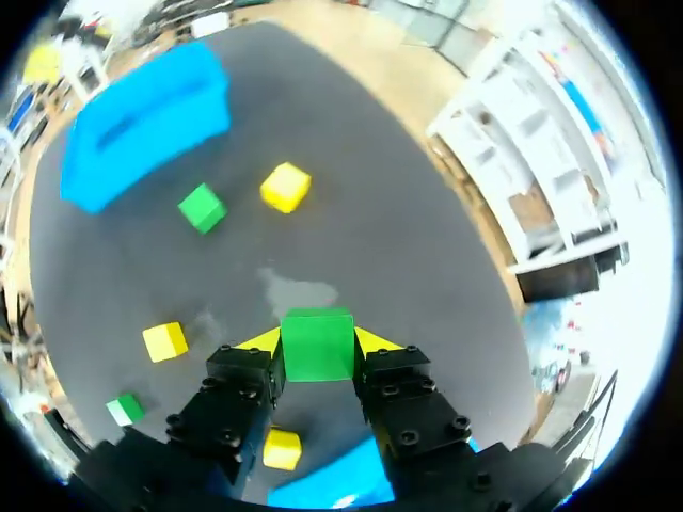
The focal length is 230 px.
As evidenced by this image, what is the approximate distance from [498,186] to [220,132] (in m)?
1.398

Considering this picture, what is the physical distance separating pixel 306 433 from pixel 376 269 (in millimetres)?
189

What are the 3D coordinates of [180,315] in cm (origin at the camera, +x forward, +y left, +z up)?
(18.0, 14.4, -6.5)

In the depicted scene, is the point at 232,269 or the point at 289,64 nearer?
the point at 232,269

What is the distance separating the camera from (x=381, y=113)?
10.89 inches

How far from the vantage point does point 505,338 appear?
0.236m

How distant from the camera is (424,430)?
0.148ft

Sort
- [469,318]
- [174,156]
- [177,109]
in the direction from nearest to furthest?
[177,109] < [174,156] < [469,318]

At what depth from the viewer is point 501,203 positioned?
1057 millimetres

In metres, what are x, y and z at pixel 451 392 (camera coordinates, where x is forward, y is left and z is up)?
(0.207, -0.153, -0.177)

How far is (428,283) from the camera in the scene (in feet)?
0.757

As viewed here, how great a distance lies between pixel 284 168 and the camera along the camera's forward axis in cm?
20.4

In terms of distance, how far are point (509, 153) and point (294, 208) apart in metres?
1.340

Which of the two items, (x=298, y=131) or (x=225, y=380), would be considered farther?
(x=298, y=131)

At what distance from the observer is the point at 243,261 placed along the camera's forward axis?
204mm

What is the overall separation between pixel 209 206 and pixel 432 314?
0.253m

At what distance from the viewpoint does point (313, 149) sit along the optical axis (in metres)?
0.242

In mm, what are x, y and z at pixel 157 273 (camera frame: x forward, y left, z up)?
(184, 176, -25)

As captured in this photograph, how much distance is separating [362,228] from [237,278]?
13.4 centimetres

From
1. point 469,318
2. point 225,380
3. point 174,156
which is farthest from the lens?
point 469,318

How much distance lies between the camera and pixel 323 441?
0.173m

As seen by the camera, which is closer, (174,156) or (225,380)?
(225,380)

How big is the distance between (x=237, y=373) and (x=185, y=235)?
0.182 m
